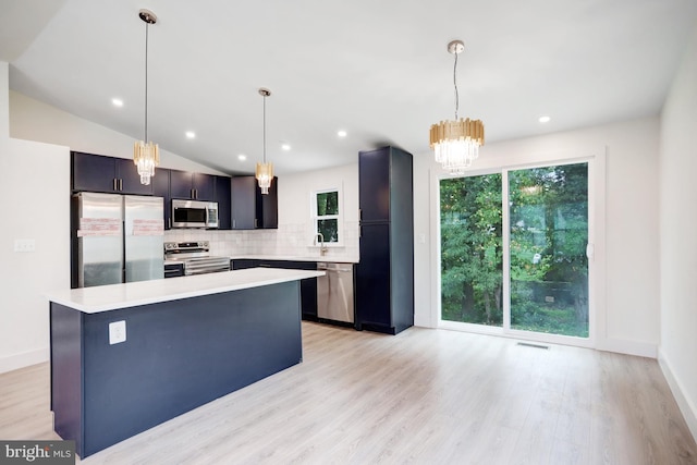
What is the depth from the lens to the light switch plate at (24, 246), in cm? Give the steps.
Edge pixels: (13, 245), (35, 245)
Actual size across the view ≈ 21.6 cm
Size in pixels = 35 − 13 = 22 px
Focal length ≈ 340 px
Depth = focal length × actual size / size in pixels = 340 × 21.6 / 22 = 333.8 cm
